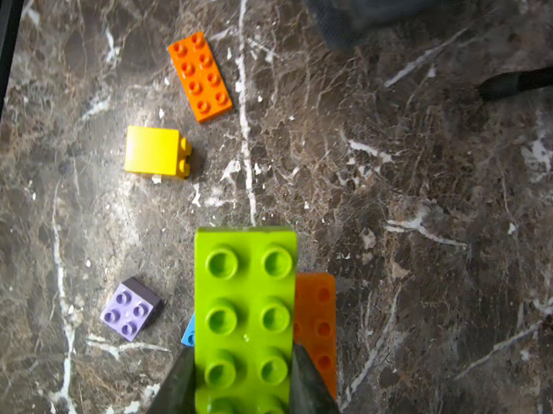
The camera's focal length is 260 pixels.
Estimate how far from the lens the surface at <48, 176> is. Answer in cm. 20.0 centimeters, roughly.
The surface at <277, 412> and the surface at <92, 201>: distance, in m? roughly 0.211 meters
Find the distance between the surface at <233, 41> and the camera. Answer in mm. Depth: 225 millimeters.
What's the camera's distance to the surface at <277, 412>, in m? I'd estimate 0.082 meters.
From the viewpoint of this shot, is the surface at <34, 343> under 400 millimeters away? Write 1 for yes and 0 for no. 1
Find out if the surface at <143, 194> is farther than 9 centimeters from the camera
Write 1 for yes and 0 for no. 1
